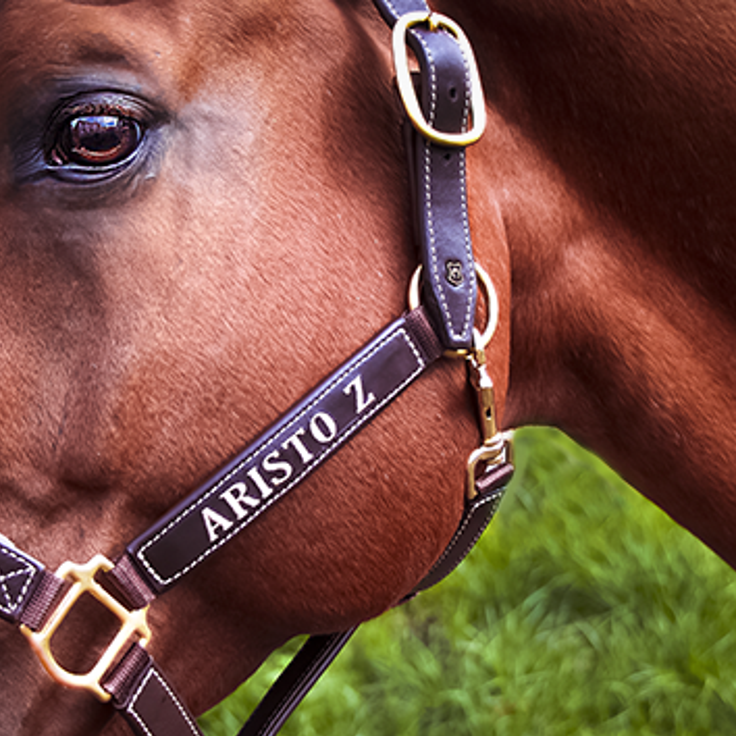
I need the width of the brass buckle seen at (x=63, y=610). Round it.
Probably around 6 centimetres.

